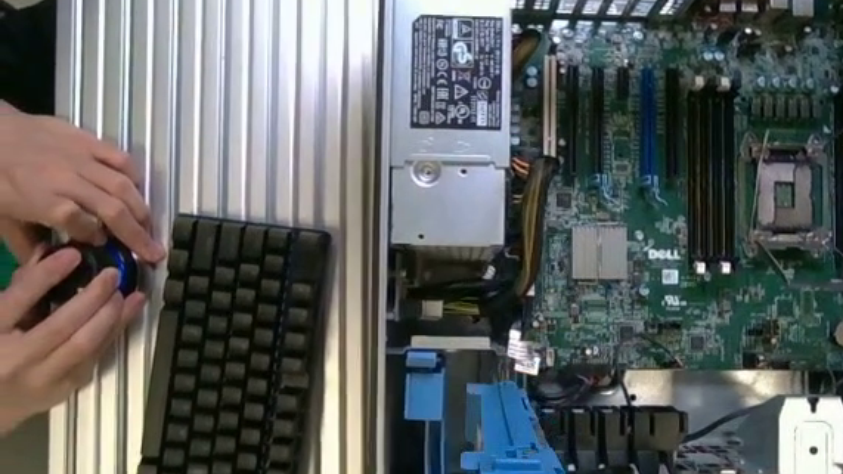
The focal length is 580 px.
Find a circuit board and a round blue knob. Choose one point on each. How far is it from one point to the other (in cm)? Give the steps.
Circuit board: at (709, 188), depth ≈ 47.4 cm
Round blue knob: at (126, 265), depth ≈ 46.1 cm
Offset in the image plane ≈ 47.5 cm
Depth offset = 47.4 − 46.1 = 1.3 cm
Total distance = √(offset in the image plane² + depth offset²) = √(47.5² + 1.3²) = 47.5 cm
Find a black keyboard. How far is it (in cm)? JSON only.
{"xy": [229, 411], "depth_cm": 45.1}
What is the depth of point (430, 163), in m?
0.324
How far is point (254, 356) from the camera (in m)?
0.450
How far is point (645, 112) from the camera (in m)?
0.467
